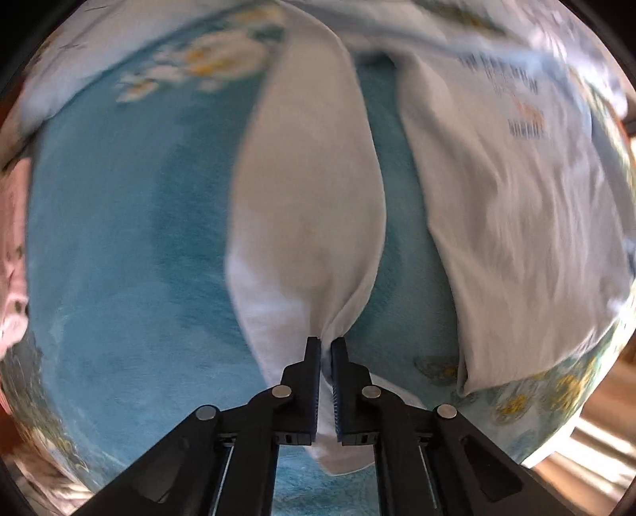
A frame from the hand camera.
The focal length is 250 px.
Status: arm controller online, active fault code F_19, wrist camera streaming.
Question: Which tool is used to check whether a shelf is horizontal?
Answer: A spirit level

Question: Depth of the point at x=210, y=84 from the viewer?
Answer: approximately 15.1 centimetres

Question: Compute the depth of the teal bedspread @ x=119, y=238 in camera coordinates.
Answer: approximately 14.0 centimetres

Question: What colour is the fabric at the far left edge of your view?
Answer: The fabric at the far left edge is pink.

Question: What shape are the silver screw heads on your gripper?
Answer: Round

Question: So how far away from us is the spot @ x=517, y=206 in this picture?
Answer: approximately 18.0 centimetres

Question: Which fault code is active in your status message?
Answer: The active fault code is F_19.

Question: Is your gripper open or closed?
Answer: Nearly closed, pinching fabric

